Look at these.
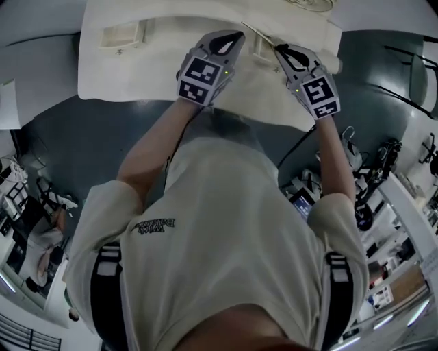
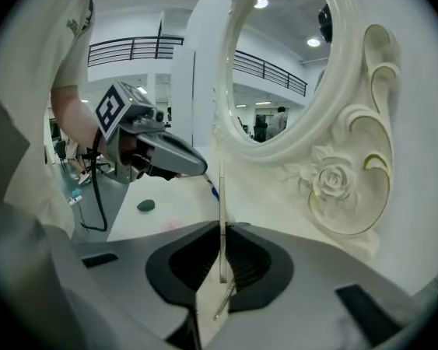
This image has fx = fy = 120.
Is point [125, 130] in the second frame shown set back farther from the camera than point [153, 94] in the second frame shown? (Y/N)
N
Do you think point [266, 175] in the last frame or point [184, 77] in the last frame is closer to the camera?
point [266, 175] in the last frame
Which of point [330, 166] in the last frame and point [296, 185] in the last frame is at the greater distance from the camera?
point [296, 185] in the last frame
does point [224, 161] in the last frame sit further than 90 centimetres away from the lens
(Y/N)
N
